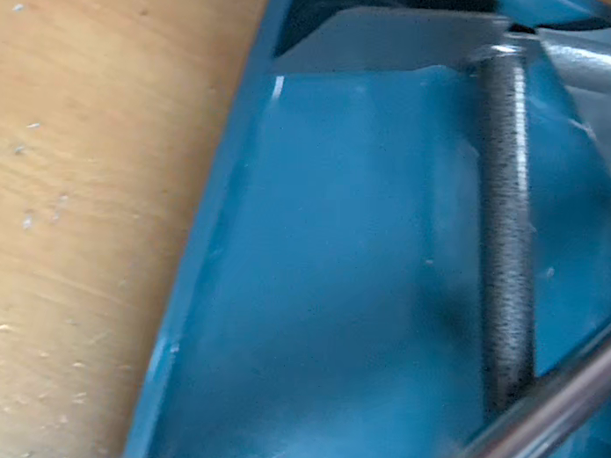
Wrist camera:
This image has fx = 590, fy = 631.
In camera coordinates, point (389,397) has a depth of 0.30 metres.
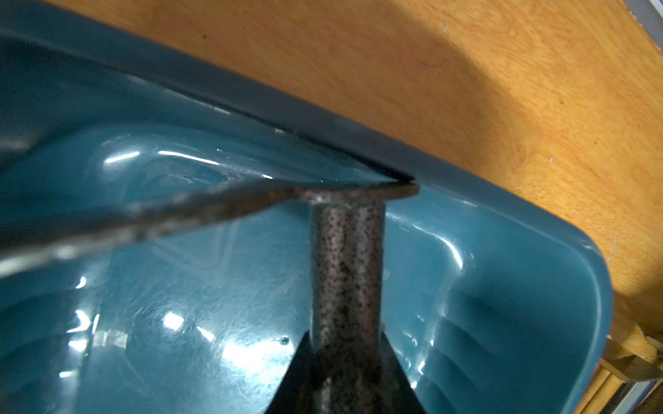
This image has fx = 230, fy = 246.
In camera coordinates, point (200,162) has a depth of 0.11 metres.
